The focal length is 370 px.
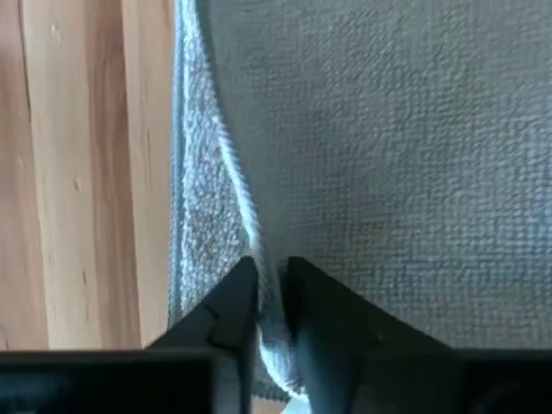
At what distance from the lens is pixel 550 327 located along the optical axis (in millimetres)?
107

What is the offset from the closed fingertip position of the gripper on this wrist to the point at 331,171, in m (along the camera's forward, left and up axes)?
(0.005, -0.016, 0.031)

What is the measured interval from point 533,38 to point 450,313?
0.253 feet

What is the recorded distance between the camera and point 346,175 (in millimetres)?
114

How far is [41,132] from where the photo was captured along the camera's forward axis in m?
0.138

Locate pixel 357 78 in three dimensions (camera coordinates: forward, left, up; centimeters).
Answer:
(11.2, -2.3, 3.8)

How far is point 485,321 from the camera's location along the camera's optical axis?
0.359ft

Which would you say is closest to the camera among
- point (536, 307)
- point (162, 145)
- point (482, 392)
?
point (482, 392)

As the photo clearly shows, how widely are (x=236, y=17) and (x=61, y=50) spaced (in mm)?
70

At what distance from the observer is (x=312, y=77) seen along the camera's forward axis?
0.374 ft

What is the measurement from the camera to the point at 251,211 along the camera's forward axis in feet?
0.362

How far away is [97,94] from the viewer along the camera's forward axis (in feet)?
0.433

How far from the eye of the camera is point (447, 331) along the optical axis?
111mm

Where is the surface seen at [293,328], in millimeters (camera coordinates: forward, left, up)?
(96, -4, -31)

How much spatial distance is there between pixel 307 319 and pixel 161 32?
10.5 cm

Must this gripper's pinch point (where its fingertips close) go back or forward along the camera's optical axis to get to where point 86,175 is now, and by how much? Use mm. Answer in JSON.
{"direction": "forward", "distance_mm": 26}

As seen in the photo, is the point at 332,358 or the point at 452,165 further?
the point at 452,165

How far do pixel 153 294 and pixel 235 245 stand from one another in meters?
0.040

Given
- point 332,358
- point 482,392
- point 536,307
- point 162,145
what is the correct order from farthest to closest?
point 162,145 → point 536,307 → point 332,358 → point 482,392

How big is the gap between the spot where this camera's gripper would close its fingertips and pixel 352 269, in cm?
2.3

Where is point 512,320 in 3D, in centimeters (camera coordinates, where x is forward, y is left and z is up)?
(10.8, -6.5, -3.1)

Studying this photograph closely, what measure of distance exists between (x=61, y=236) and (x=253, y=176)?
0.276 ft

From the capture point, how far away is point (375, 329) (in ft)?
0.215

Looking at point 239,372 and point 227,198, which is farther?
point 227,198

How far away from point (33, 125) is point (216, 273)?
0.309 feet

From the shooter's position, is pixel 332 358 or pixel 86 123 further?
pixel 86 123

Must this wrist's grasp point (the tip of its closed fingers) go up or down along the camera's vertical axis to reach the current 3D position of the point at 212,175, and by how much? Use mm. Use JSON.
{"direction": "up", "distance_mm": 30}
